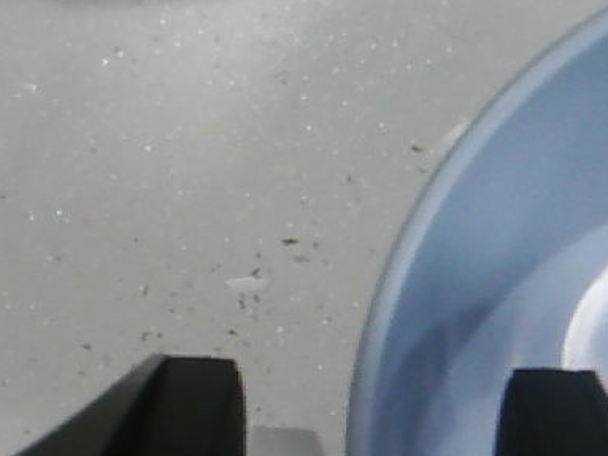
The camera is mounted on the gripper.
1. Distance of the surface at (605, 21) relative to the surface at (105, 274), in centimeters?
Looks like 10.8 centimeters.
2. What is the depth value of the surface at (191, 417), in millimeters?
Somewhere near 100 millimeters.
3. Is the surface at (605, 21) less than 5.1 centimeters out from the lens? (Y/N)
N.
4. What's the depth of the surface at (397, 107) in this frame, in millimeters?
Depth: 157 millimeters.
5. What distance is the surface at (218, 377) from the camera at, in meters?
0.108 meters, roughly.
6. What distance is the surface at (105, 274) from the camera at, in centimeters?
I'd say 16.3 centimeters.
